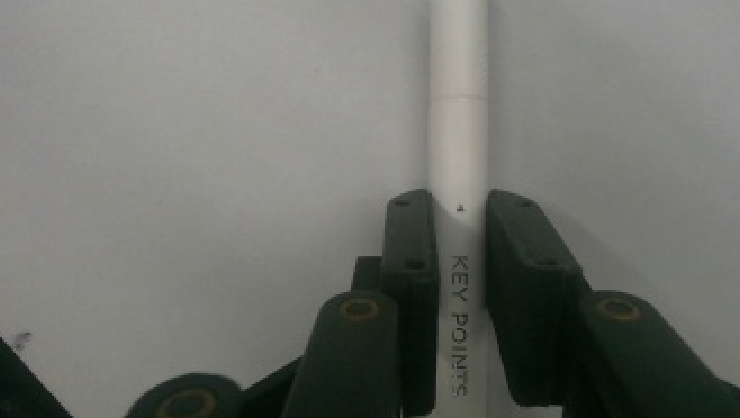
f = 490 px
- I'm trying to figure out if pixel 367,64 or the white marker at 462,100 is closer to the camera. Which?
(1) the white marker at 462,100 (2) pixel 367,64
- (1)
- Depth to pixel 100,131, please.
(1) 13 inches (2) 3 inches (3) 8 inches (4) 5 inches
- (4)
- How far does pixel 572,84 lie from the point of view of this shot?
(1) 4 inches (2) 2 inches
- (1)
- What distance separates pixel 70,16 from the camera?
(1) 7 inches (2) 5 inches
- (2)
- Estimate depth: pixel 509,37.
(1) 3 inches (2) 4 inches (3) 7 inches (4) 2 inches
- (2)
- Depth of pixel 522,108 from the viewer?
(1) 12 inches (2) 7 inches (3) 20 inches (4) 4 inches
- (4)
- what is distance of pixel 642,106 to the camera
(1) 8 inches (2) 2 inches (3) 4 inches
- (3)
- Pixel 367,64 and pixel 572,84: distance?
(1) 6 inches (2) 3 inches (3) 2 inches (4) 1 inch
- (3)
